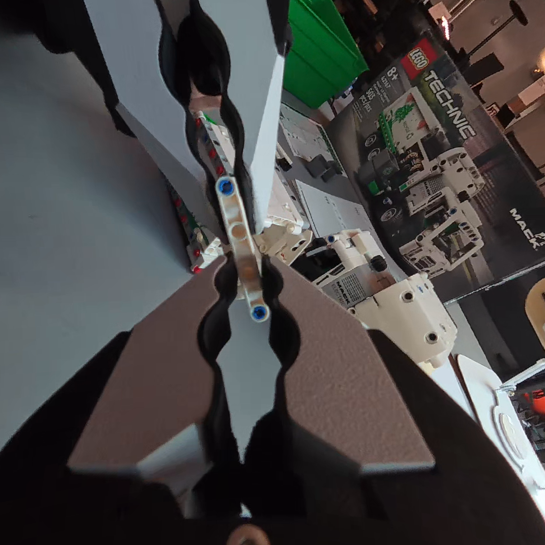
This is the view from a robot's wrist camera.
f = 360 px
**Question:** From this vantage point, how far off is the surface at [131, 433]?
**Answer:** 0.066 m or so.

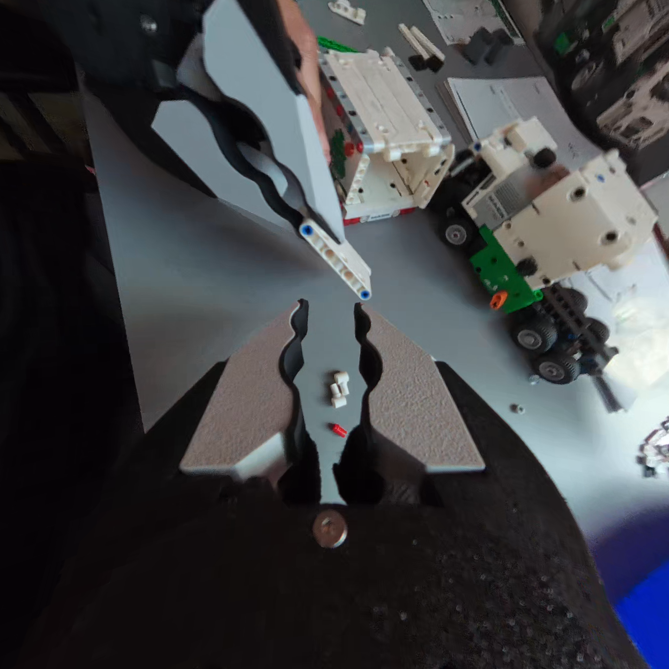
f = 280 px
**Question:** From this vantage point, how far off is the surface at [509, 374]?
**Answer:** 0.243 m or so.

